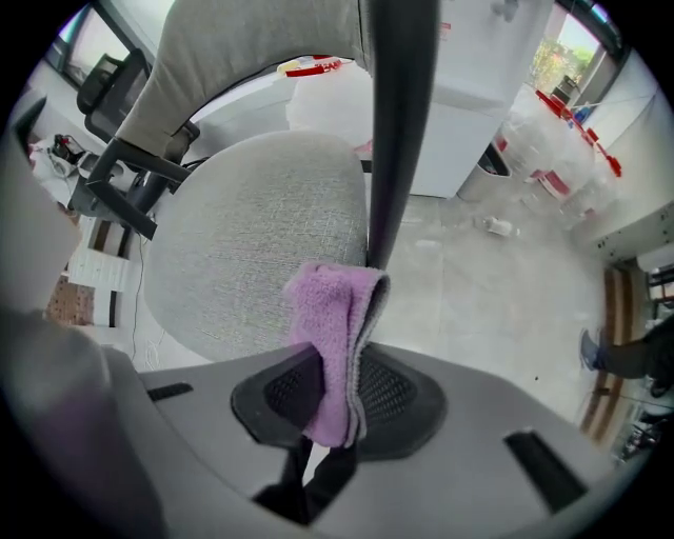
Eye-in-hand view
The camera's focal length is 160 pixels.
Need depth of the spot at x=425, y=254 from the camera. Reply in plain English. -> Estimated at 0.571 meters.
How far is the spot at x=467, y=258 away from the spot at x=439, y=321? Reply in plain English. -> About 0.275 meters.
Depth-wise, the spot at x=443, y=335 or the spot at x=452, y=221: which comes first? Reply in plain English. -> The spot at x=443, y=335 is in front.
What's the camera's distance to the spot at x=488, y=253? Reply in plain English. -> About 0.522 meters from the camera.
